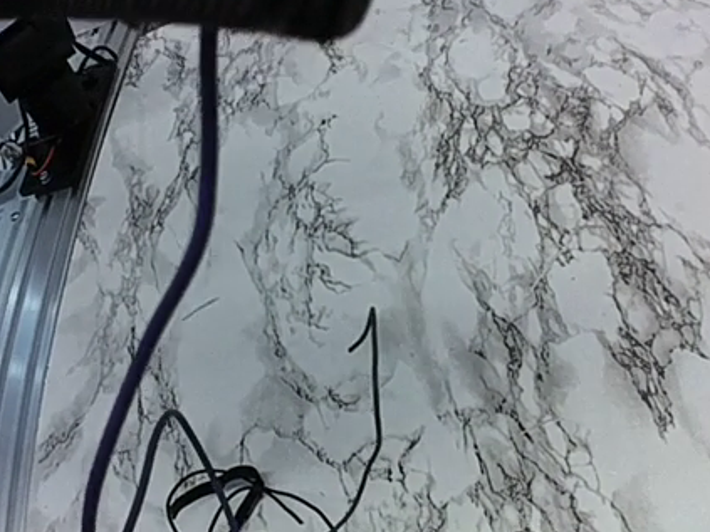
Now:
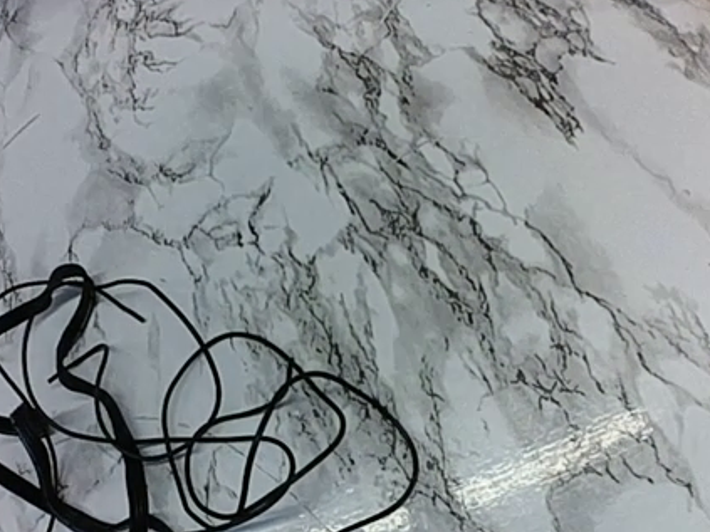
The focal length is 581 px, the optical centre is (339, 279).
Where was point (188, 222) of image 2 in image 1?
[349, 448]
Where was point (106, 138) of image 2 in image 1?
[282, 346]
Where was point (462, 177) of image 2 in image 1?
[572, 456]
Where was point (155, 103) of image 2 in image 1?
[329, 324]
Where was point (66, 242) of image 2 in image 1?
[239, 435]
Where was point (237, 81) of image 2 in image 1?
[403, 323]
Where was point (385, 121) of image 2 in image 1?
[520, 394]
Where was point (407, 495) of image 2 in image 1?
out of view
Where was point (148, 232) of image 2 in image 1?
[313, 448]
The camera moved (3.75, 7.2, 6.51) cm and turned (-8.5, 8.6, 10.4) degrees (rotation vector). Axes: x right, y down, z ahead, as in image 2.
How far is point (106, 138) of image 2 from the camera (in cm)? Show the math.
In image 1: (282, 346)
Lens distortion: too large to triangulate
Estimated depth ~ 27.7 cm
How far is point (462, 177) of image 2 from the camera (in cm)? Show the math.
In image 1: (572, 456)
Lens distortion: too large to triangulate
Estimated depth ~ 23.4 cm
